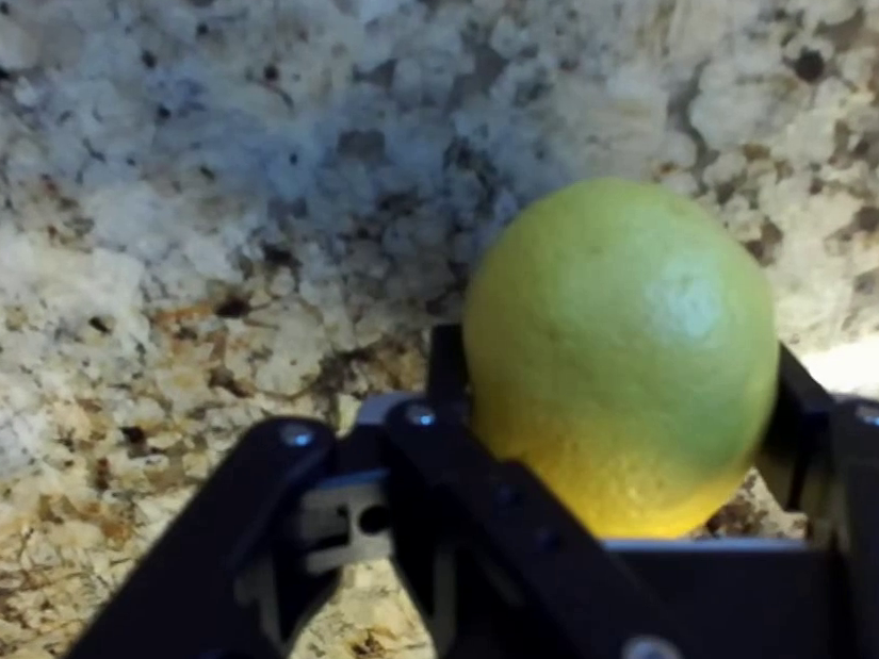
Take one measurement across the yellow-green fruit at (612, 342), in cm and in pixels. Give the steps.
Real span ≈ 5.8 cm
Opposite edges: (492, 245), (753, 457)
Span in the image = √((753 - 492)² + (457 - 245)²) = 336 px
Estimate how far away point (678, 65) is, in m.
0.157
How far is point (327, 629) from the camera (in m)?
0.225
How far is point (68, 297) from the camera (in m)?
0.182
